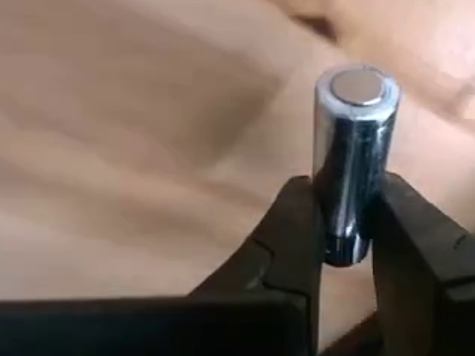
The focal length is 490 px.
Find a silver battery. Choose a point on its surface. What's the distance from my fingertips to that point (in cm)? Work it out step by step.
Where the fingertips would meet: pixel (346, 198), depth: about 10.9 cm
Silver battery: pixel (357, 92), depth: about 8.2 cm
Ahead = object depth - fingertip depth = 8.2 - 10.9 = -2.7 cm
Right of the fingertips: about -0.1 cm
Down from the fingertips: about -2.2 cm
Straight-line distance = sqrt(ahead^2 + right^2 + down^2) = sqrt((-2.7)^2 + (-0.1)^2 + (-2.2)^2) = 3.5 cm
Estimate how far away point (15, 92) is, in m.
0.10
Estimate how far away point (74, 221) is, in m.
0.12
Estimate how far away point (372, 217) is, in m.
0.09
